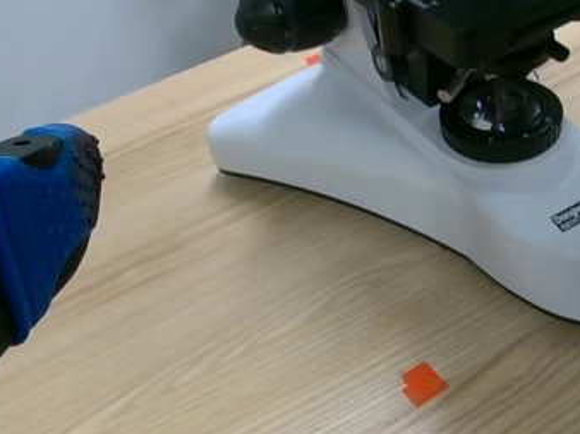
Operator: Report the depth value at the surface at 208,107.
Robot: About 570 millimetres from the camera.
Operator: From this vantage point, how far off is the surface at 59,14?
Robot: Roughly 1462 millimetres from the viewpoint.
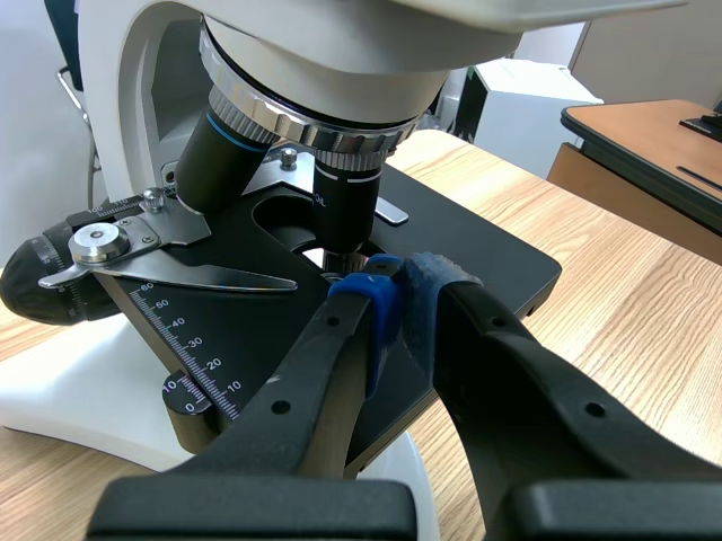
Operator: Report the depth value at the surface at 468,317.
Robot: About 96 millimetres from the camera.
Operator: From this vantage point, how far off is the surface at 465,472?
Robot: Roughly 300 millimetres from the viewpoint.
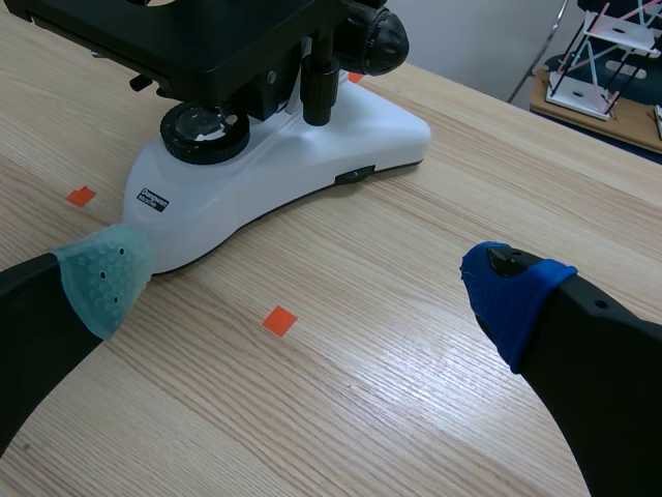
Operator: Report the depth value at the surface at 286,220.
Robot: About 365 millimetres from the camera.
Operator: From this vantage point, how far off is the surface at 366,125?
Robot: Roughly 367 millimetres from the viewpoint.
